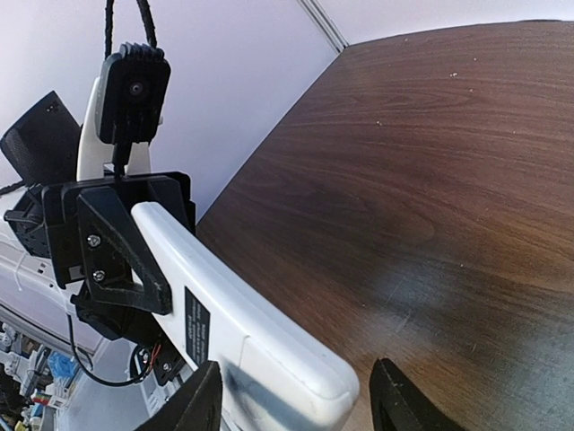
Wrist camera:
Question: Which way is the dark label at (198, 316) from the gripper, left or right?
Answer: left

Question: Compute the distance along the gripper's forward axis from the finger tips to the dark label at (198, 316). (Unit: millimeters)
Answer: roughly 14 mm

